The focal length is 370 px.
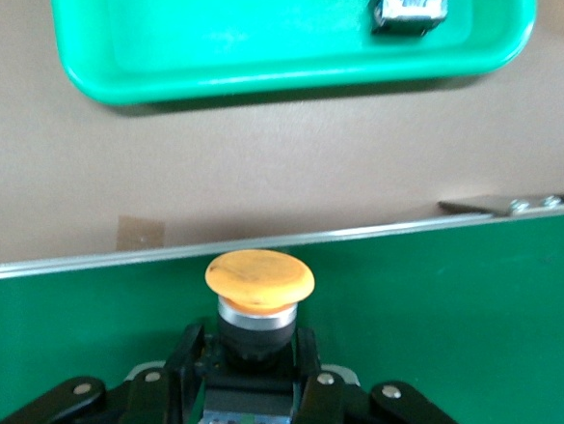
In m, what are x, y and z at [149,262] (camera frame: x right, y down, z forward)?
(-0.058, 0.022, 0.162)

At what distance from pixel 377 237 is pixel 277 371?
2.74 inches

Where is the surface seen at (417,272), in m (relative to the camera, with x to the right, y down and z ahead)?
(0.060, 0.027, 0.165)

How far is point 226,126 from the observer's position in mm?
225

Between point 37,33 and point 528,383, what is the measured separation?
12.64 inches

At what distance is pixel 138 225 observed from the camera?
0.760ft

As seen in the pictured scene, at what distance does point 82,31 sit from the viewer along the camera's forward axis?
0.654ft

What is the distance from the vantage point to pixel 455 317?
16.7 centimetres

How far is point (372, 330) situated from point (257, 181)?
4.34 inches

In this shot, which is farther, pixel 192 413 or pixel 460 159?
pixel 460 159

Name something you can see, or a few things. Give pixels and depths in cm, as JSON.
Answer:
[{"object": "yellow-capped button", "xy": [258, 277], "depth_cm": 13.1}]

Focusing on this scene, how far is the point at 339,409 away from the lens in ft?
0.33

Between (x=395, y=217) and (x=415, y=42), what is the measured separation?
0.343 feet

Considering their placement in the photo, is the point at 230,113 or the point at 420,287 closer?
the point at 420,287

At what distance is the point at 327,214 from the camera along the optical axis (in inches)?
9.15

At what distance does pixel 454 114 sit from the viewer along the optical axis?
227 millimetres

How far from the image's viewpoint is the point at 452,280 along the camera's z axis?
0.543 ft

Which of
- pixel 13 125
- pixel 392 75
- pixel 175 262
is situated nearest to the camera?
pixel 175 262
